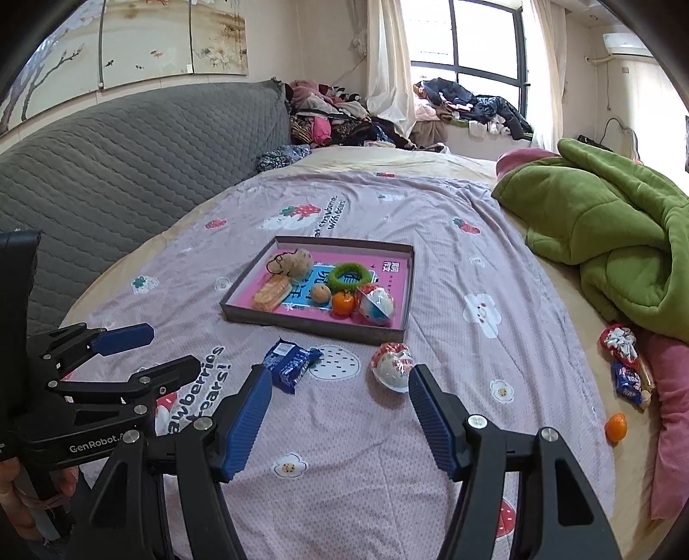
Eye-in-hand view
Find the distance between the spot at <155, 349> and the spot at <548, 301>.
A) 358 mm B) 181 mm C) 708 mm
C)

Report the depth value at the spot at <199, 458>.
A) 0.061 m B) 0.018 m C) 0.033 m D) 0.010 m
A)

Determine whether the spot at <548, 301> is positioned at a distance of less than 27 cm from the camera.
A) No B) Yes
A)

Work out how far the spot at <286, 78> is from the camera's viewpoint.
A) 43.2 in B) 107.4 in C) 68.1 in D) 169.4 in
C)

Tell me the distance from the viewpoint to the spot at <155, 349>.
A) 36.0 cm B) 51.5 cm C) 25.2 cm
A)

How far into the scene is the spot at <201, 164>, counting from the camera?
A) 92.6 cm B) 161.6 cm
A)

